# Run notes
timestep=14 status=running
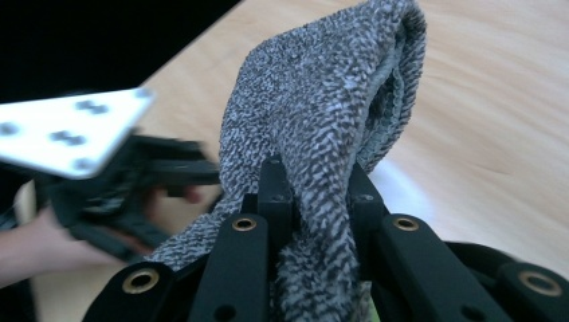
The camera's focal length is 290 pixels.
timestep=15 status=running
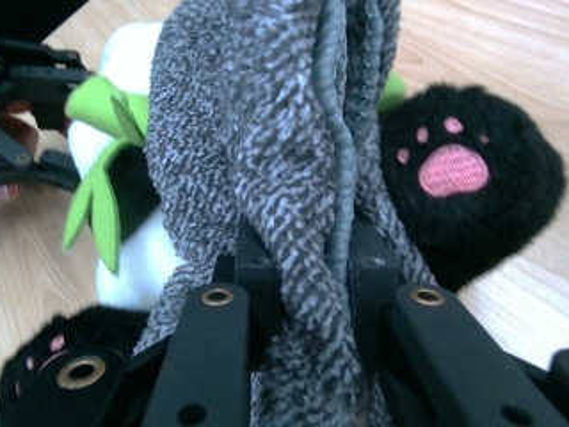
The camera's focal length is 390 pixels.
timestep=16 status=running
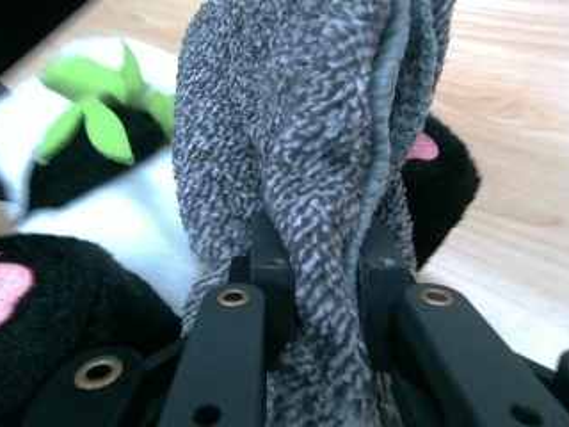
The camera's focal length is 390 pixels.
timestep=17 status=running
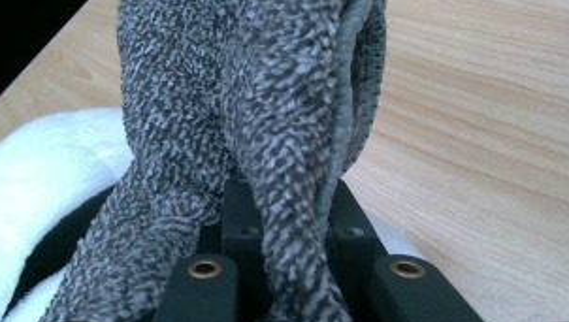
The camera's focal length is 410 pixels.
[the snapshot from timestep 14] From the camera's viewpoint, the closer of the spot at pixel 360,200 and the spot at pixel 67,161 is the spot at pixel 360,200.
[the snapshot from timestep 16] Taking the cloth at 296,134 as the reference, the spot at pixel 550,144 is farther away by 12.4 cm.
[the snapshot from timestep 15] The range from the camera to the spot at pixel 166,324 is 8.7 cm.
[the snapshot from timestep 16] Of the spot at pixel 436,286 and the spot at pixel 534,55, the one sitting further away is the spot at pixel 534,55.
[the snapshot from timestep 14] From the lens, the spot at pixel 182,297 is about 6.2 cm away.
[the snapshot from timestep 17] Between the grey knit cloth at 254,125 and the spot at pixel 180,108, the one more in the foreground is the grey knit cloth at 254,125.
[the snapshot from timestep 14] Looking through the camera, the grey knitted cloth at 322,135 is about 8.0 cm away.
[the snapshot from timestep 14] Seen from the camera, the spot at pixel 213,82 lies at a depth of 37.7 cm.
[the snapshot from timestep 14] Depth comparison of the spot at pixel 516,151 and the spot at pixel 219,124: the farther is the spot at pixel 219,124.
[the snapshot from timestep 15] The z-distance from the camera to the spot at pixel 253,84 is 8.2 cm.
